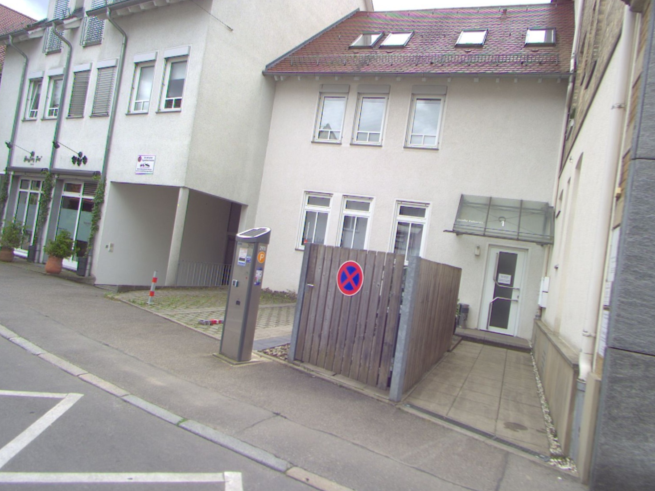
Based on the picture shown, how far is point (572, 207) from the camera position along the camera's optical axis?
7.54m

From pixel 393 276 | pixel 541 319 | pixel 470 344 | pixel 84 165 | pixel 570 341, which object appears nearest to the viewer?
pixel 393 276

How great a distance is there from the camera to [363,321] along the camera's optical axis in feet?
17.1

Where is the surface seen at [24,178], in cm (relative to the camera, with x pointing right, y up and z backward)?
(-1111, 237, -1656)

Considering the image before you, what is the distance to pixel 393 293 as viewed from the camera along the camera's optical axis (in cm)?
499

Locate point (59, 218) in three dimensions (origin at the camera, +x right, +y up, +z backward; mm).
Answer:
(-8941, 855, -15002)

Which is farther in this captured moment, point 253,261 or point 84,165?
point 84,165

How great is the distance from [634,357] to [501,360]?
539 centimetres

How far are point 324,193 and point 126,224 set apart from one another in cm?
624

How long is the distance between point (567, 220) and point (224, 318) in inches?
264

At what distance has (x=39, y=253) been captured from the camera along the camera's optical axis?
14833 millimetres

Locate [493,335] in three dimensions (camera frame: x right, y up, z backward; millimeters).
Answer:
(4190, -2184, -10910)

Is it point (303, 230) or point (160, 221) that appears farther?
point (160, 221)

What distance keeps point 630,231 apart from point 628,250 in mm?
141

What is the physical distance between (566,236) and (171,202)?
39.8 feet

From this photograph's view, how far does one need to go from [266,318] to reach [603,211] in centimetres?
657

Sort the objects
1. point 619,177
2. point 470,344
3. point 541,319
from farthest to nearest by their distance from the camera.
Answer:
point 541,319, point 470,344, point 619,177

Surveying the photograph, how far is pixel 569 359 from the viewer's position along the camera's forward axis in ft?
14.5

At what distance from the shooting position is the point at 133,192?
1394 centimetres

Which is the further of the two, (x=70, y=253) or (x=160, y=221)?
(x=160, y=221)

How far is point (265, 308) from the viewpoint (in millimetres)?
10476

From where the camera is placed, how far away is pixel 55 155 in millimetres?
14970

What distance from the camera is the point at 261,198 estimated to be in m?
14.0
